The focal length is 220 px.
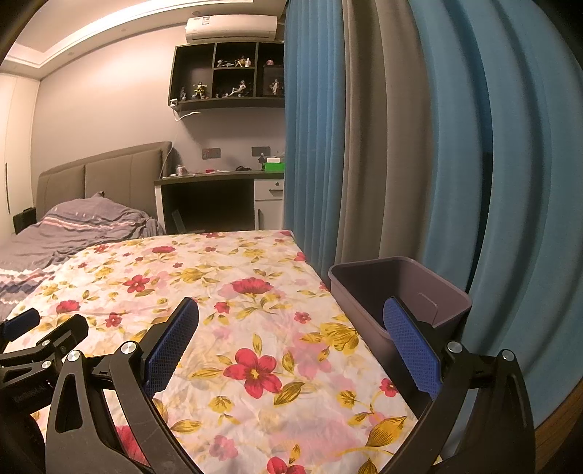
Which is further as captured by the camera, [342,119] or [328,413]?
[342,119]

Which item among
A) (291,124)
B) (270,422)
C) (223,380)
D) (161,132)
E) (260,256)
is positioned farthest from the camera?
(161,132)

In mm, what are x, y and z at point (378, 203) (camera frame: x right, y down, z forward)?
(238, -96, 570)

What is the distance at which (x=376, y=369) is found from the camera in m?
0.252

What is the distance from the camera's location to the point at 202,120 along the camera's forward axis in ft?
5.807

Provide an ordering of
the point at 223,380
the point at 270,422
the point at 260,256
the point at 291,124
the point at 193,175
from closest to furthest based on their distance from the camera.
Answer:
1. the point at 270,422
2. the point at 223,380
3. the point at 260,256
4. the point at 291,124
5. the point at 193,175

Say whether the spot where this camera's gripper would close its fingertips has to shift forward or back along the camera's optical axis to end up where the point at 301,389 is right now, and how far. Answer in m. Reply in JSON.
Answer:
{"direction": "forward", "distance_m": 0.099}

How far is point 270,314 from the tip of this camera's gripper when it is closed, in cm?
26.3

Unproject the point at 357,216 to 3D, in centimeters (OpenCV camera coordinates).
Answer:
(18.9, -6.3, 60.8)

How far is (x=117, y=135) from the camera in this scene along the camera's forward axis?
5.081ft

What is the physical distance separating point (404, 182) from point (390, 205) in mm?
70

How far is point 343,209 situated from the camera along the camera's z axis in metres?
0.678

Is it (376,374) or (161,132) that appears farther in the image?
(161,132)

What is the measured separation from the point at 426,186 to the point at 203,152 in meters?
1.944

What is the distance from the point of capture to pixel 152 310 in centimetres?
34.8

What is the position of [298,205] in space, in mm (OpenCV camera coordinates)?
(46, -183, 1228)

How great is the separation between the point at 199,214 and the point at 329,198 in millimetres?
1357

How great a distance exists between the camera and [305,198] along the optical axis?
1115 mm

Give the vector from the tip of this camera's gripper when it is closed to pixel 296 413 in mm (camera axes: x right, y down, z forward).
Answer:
(6, 157, 66)

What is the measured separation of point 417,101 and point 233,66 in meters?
1.807

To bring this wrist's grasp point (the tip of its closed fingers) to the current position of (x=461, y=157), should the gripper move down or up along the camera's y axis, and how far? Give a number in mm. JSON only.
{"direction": "up", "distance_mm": 191}

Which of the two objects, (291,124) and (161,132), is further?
(161,132)

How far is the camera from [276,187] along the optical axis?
1.558 meters

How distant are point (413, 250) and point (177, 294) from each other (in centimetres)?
55.0

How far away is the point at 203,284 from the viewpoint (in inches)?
17.83

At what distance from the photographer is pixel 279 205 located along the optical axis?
5.240ft

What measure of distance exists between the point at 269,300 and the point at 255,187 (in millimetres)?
1240
